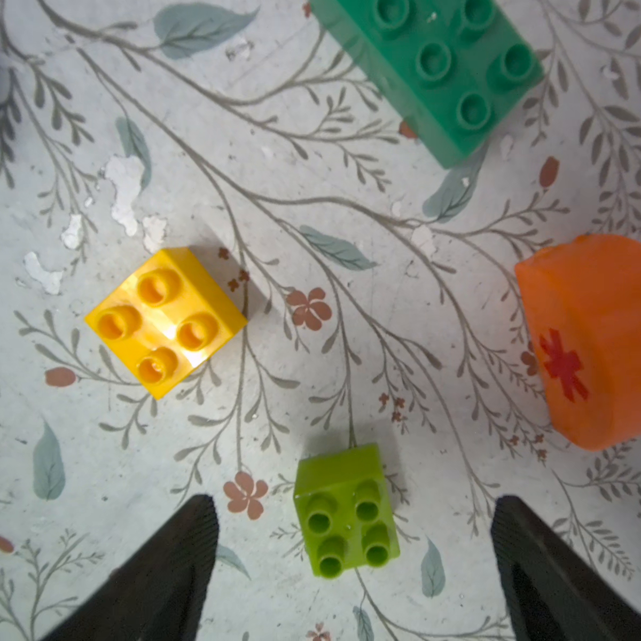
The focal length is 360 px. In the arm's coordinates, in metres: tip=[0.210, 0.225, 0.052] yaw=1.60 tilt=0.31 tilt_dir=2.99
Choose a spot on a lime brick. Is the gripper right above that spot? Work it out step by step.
Lime brick: pixel (344, 510)
Spot straight below the gripper: (349, 434)
Error right in the picture ≈ -0.002 m
Error up in the picture ≈ -0.017 m
Picture right, in the arm's axes = (cos(yaw), sin(yaw)) = (cos(1.60), sin(1.60)) = (-0.029, 1.000)
Picture up, in the arm's axes = (-sin(yaw), cos(yaw)) = (-1.000, -0.029)
Move = error right · picture right + error up · picture up = -0.002 · (-0.029, 1.000) + (-0.017) · (-1.000, -0.029) = (0.017, -0.002) m
Goal = tip + move = (0.210, 0.225) + (0.017, -0.002) = (0.227, 0.223) m
Length of the move = √(0.017² + (-0.002)²) = 0.017 m
Lined up (within 0.02 m)? 0.017 < 0.02, so yes
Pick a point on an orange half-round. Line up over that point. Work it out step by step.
Orange half-round: pixel (622, 338)
Spot straight below the gripper: (349, 434)
Error right in the picture ≈ 0.073 m
Error up in the picture ≈ 0.044 m
Picture right, in the arm's axes = (cos(yaw), sin(yaw)) = (cos(1.60), sin(1.60)) = (-0.029, 1.000)
Picture up, in the arm's axes = (-sin(yaw), cos(yaw)) = (-1.000, -0.029)
Move = error right · picture right + error up · picture up = 0.073 · (-0.029, 1.000) + 0.044 · (-1.000, -0.029) = (-0.046, 0.072) m
Goal = tip + move = (0.210, 0.225) + (-0.046, 0.072) = (0.164, 0.297) m
Length of the move = √((-0.046)² + 0.072²) = 0.085 m
Already lined up (within 0.02 m)? 0.085 ≥ 0.02, so no
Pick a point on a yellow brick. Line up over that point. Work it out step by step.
Yellow brick: pixel (165, 321)
Spot straight below the gripper: (349, 434)
Error right in the picture ≈ -0.057 m
Error up in the picture ≈ 0.046 m
Picture right, in the arm's axes = (cos(yaw), sin(yaw)) = (cos(1.60), sin(1.60)) = (-0.029, 1.000)
Picture up, in the arm's axes = (-sin(yaw), cos(yaw)) = (-1.000, -0.029)
Move = error right · picture right + error up · picture up = -0.057 · (-0.029, 1.000) + 0.046 · (-1.000, -0.029) = (-0.044, -0.058) m
Goal = tip + move = (0.210, 0.225) + (-0.044, -0.058) = (0.166, 0.167) m
Length of the move = √((-0.044)² + (-0.058)²) = 0.073 m
Already lined up (within 0.02 m)? 0.073 ≥ 0.02, so no
